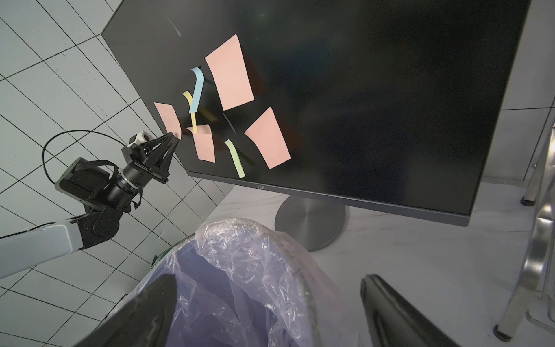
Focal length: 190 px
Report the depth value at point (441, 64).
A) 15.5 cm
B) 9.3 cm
A

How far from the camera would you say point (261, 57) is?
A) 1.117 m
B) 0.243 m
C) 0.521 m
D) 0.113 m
B

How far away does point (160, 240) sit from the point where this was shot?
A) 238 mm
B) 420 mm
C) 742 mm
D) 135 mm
C

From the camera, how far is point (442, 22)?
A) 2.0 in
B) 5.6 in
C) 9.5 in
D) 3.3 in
B

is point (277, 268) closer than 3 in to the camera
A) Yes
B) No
B

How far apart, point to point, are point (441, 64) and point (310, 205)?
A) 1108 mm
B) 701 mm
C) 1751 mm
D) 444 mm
D

